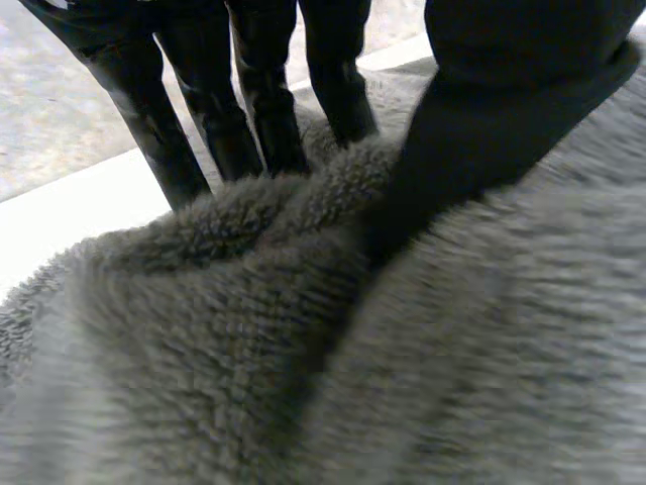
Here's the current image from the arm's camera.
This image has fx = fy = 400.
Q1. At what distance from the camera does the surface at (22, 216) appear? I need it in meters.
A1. 0.408 m

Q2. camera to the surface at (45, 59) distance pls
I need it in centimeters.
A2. 46.5 cm

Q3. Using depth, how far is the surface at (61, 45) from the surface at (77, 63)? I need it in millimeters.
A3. 22 mm

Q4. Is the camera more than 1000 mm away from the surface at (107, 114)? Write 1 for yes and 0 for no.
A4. 0

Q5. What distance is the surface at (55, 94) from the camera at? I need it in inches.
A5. 18.9 in

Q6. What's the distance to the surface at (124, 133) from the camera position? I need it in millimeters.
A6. 534 mm

